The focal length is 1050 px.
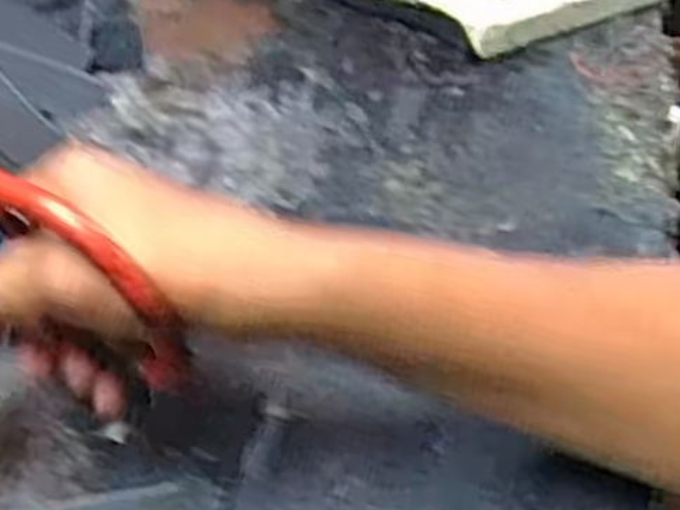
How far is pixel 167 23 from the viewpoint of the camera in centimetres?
61.2

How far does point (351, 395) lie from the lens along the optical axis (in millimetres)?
415

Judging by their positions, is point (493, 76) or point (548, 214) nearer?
point (548, 214)

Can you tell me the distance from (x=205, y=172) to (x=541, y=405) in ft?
0.786

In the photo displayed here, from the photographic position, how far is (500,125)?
53.4 cm

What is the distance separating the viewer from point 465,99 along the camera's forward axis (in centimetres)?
55.1

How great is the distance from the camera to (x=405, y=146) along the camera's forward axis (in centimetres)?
52.4

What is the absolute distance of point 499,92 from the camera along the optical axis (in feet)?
1.815

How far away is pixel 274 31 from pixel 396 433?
28.7cm

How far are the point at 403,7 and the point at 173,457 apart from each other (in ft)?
1.010

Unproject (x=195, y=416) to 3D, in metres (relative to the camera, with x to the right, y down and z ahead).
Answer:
(-0.055, 0.062, 0.405)

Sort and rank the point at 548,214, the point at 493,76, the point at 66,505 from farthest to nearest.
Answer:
the point at 493,76 > the point at 548,214 > the point at 66,505

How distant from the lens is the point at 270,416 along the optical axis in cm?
40.6

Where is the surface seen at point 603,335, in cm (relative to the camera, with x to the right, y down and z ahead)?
(8.2, 2.5, 33.0)

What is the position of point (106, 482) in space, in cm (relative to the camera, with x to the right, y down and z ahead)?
(-8.6, 8.4, 39.0)

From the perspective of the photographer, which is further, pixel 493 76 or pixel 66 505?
pixel 493 76

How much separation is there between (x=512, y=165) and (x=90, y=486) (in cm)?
25.0

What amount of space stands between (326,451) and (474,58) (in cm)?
26.5

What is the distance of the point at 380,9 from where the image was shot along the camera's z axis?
1.969ft

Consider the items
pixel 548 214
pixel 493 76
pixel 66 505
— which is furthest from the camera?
pixel 493 76

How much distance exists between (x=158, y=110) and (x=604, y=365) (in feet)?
0.999

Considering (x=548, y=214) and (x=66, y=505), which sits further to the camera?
(x=548, y=214)

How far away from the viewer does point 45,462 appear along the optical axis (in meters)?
0.398
